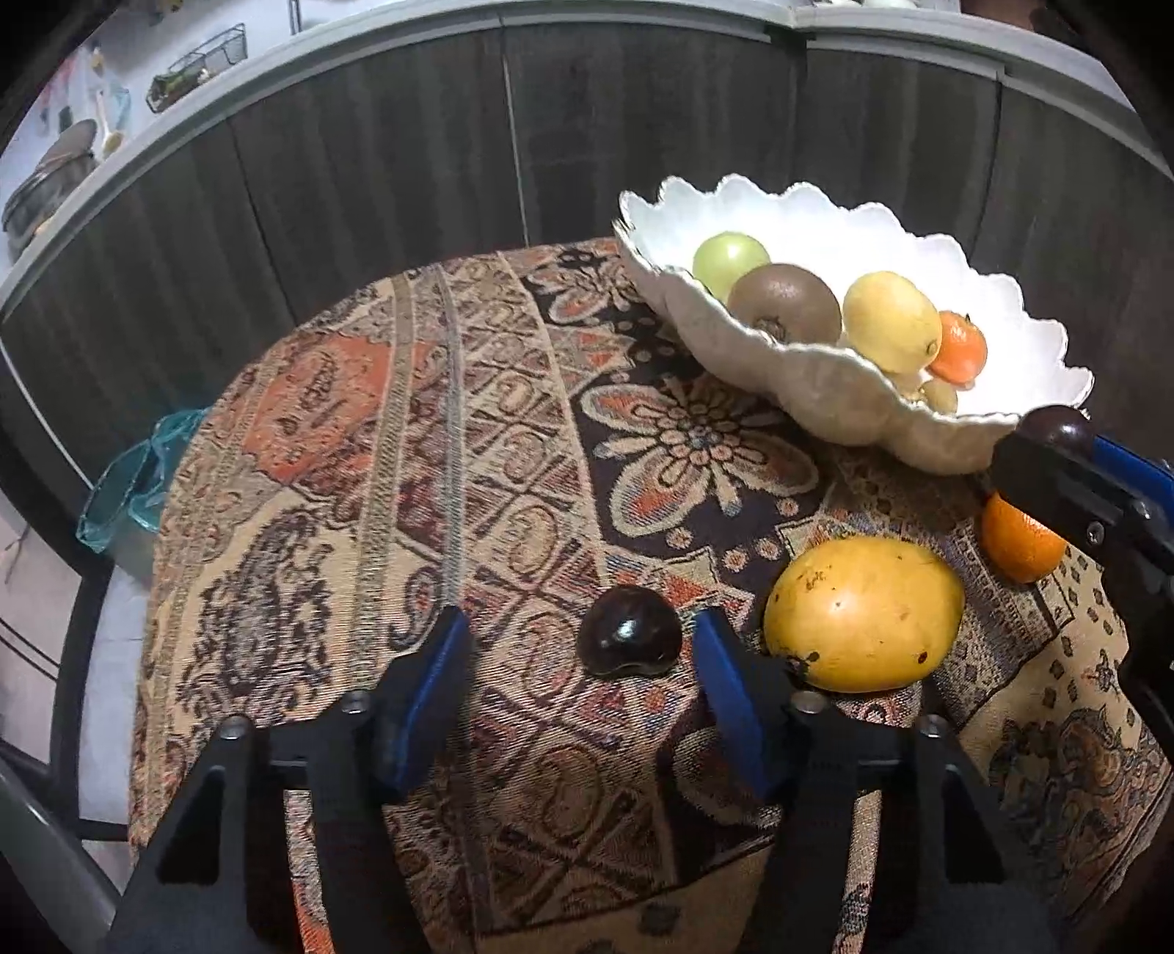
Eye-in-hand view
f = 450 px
| breadth of the dark glossy plum located at column 629, row 634 | 0.028 m |
| depth order the green apple located at column 723, row 256 vs the dark glossy plum located at column 629, row 634 - farther | the green apple |
